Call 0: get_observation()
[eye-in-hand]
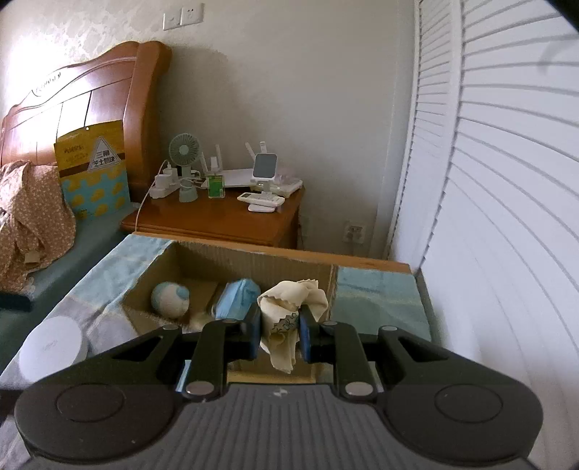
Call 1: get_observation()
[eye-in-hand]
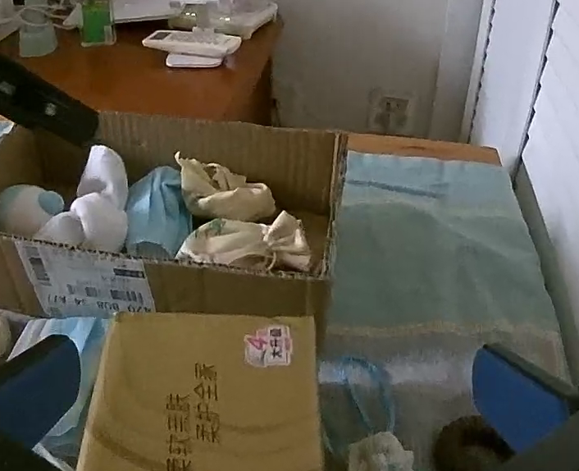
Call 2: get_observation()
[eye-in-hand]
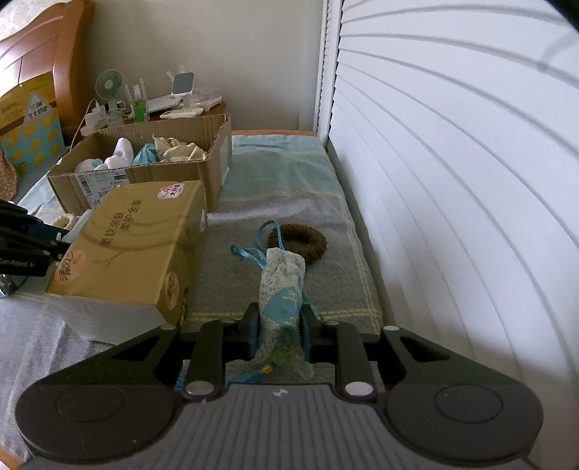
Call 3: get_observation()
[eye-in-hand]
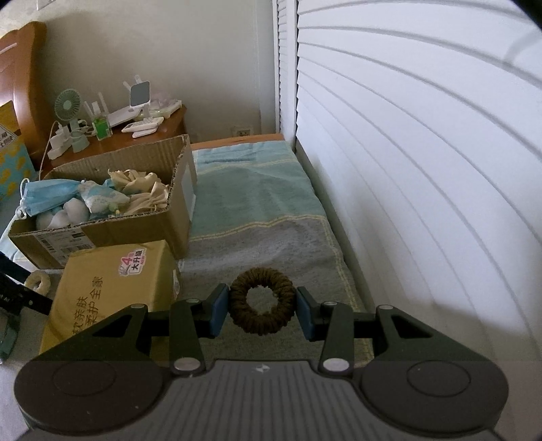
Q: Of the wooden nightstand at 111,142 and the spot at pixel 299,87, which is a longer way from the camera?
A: the wooden nightstand at 111,142
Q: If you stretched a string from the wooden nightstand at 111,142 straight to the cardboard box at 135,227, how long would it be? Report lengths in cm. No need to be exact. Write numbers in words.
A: sixty-two centimetres
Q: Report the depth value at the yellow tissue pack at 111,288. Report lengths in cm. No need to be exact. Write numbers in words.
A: fifteen centimetres
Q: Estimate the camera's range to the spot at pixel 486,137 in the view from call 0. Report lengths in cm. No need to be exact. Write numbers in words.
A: twenty-three centimetres
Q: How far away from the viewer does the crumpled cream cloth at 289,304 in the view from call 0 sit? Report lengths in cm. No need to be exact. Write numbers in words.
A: fourteen centimetres
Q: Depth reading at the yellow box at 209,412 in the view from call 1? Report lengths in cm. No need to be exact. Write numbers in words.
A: twenty-three centimetres
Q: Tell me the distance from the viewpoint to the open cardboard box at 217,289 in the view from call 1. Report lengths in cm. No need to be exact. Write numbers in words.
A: thirty centimetres
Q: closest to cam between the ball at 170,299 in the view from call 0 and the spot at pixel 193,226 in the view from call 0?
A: the ball at 170,299 in the view from call 0
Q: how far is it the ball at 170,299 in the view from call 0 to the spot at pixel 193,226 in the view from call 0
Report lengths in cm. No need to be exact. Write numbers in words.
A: forty-one centimetres
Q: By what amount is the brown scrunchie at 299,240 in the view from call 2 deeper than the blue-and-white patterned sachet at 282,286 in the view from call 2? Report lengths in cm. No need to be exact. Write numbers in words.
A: ten centimetres
